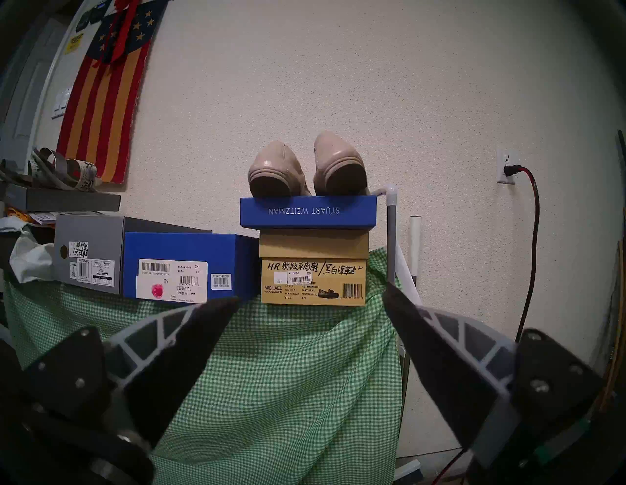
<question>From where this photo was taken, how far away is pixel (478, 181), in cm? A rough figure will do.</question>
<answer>around 63 cm</answer>
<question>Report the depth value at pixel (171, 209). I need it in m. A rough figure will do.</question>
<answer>around 0.65 m</answer>
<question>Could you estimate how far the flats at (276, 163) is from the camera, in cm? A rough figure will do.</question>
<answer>around 27 cm</answer>
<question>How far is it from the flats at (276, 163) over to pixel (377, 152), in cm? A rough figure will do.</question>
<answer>around 46 cm</answer>
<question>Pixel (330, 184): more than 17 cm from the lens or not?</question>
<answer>yes</answer>
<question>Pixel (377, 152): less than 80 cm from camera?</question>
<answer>yes</answer>
